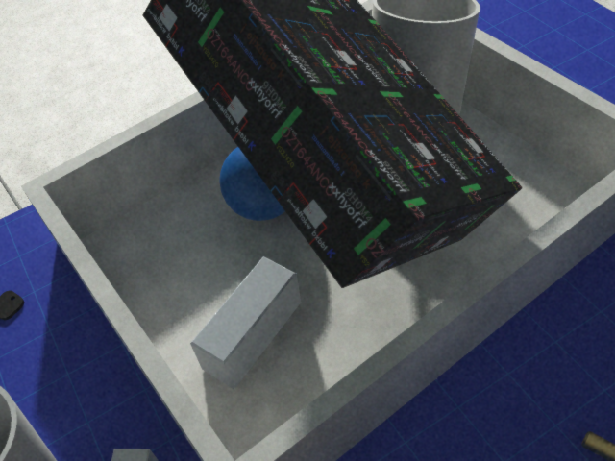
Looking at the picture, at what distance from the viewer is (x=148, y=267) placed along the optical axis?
1.739 feet

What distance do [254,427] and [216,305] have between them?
0.10 metres

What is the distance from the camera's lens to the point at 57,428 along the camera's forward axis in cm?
45.1

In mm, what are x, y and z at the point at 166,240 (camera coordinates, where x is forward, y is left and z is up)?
(546, 121, -9)

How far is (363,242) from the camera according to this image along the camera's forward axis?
323 millimetres

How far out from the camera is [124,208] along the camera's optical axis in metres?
0.56

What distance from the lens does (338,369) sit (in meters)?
0.46

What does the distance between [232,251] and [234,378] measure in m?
0.12

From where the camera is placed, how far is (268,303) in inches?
17.70

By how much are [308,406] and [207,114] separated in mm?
292

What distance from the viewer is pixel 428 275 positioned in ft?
1.66

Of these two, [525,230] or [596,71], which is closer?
[525,230]

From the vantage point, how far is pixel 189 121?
55.1 centimetres

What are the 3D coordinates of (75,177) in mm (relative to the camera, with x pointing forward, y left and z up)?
(510, 187, 43)

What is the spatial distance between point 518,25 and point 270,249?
38.8 centimetres

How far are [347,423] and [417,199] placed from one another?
0.15 m

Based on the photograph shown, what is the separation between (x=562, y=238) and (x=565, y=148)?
14.4cm

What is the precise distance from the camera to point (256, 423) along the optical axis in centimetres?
44.0

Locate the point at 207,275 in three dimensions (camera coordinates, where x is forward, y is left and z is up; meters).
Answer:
(0.521, 0.082, -0.037)
